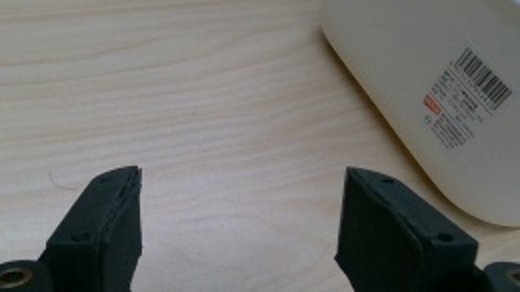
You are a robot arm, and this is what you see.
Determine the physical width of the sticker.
~3.4 centimeters.

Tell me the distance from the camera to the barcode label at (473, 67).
~16.0 centimeters.

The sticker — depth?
~16.6 centimeters.

